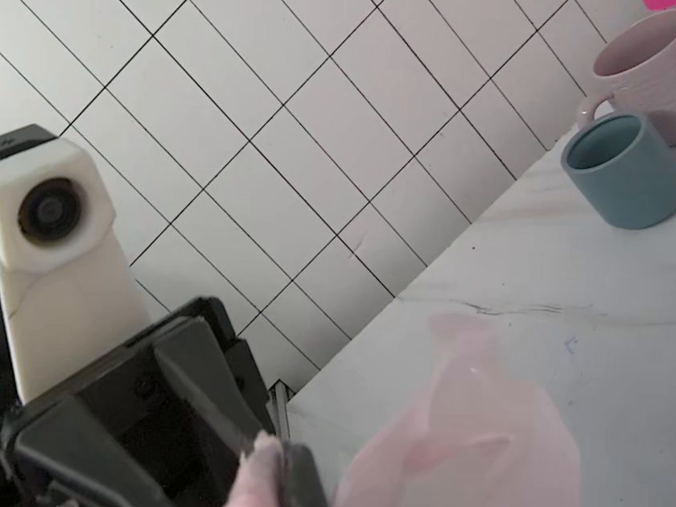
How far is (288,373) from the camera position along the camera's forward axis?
0.76 m

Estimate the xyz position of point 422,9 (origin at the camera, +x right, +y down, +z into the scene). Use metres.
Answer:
(0.102, -0.287, 0.656)

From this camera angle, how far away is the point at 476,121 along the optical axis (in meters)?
0.72

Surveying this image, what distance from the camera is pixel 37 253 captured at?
161 millimetres

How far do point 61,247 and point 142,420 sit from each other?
58 millimetres

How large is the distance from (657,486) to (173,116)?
54.3 centimetres

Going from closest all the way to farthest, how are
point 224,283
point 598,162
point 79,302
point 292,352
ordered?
point 79,302, point 598,162, point 224,283, point 292,352

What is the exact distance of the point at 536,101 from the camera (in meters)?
0.73

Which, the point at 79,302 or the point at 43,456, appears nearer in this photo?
the point at 43,456

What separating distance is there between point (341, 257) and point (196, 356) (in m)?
0.56

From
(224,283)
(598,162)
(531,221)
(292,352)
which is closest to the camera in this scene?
(598,162)

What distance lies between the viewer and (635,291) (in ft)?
1.53

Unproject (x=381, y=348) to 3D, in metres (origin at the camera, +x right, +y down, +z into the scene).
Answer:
(0.046, 0.098, 0.667)

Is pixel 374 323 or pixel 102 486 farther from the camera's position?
pixel 374 323

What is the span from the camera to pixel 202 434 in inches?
6.64

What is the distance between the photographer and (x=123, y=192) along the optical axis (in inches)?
25.00

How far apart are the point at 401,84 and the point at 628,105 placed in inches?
9.99

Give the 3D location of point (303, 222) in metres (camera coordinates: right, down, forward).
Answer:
(-0.049, -0.041, 0.702)

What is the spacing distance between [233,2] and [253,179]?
20.3 centimetres

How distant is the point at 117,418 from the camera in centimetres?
17.1

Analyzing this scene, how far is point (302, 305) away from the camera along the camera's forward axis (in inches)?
28.94

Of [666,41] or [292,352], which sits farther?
[292,352]

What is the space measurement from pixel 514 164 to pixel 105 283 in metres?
0.66
